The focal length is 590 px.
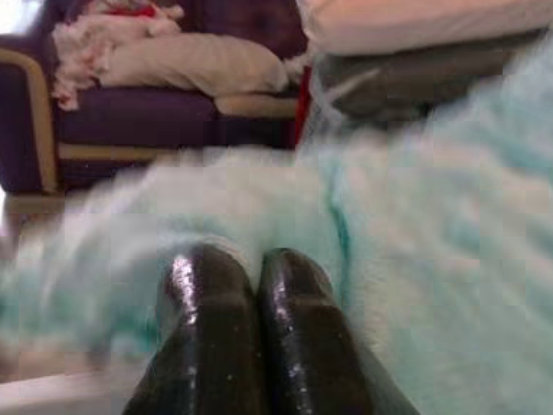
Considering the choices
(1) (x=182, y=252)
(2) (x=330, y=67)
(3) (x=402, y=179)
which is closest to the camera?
(1) (x=182, y=252)

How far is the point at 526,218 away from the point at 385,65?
0.762 metres

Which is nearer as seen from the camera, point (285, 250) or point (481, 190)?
point (285, 250)

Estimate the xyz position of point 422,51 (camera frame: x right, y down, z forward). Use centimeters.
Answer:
(20.1, -21.7, 85.9)

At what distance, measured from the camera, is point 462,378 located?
0.108 m

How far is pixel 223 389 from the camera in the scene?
0.199 ft

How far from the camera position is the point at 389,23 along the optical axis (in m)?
0.834

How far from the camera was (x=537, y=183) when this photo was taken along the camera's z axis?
15.6 centimetres

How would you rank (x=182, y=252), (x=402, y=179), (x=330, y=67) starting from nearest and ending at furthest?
(x=182, y=252) → (x=402, y=179) → (x=330, y=67)

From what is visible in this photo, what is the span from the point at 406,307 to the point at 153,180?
6.0 cm

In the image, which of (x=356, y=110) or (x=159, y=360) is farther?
(x=356, y=110)

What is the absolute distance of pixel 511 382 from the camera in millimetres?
107

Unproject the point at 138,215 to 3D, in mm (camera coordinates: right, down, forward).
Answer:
(-29, 2, 122)

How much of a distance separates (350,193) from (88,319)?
63mm

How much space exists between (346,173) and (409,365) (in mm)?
48

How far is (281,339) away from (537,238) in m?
0.083

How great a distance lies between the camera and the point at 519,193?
14.9cm

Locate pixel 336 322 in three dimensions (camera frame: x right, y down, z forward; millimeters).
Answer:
(7, 15, 75)

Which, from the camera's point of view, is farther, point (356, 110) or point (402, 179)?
point (356, 110)

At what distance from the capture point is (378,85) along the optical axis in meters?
0.876

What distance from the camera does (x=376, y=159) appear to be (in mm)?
153

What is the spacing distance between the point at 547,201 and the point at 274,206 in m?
0.071

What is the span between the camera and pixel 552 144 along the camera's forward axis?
0.574 ft
